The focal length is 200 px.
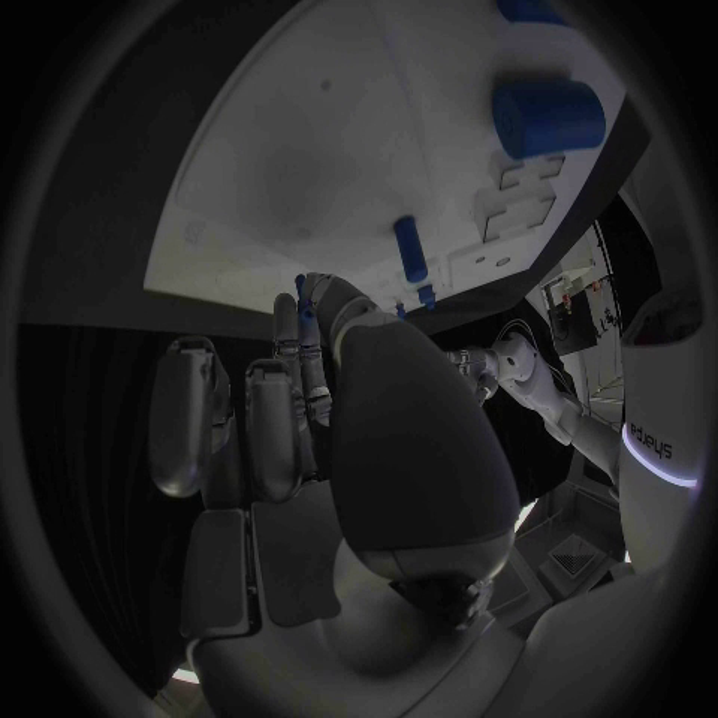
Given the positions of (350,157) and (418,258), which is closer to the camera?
(350,157)

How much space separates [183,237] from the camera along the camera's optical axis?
0.316 feet

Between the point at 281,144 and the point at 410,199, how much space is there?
0.271 ft

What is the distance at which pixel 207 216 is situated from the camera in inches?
3.11

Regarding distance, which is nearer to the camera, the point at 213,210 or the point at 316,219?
the point at 213,210

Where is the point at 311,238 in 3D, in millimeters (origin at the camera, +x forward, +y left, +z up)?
(127, 29, 65)

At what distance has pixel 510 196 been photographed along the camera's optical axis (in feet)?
0.345

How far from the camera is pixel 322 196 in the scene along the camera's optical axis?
3.79 inches

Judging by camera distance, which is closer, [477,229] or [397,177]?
[397,177]

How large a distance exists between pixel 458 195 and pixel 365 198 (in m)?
0.081

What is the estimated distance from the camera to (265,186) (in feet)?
0.260

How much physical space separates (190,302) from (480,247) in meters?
0.327

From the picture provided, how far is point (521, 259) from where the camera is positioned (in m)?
0.229

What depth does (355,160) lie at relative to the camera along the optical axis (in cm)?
8.0

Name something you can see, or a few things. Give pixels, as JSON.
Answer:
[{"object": "small blue peg", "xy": [304, 295]}]

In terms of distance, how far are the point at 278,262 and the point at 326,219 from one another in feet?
0.225

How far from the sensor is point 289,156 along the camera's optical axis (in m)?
0.069

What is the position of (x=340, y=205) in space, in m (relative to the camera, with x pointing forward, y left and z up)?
(0.106, 0.008, 0.072)
